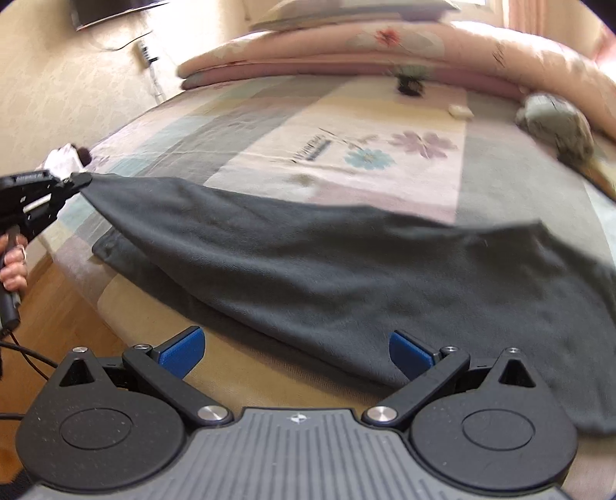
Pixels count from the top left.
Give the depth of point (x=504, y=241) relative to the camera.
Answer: 9 in.
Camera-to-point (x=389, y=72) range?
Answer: 27 in.
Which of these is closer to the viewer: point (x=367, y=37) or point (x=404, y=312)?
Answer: Point (x=404, y=312).
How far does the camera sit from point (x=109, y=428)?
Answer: 2 in.
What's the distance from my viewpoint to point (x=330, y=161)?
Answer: 16 in.
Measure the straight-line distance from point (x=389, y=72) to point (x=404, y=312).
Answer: 32 in.
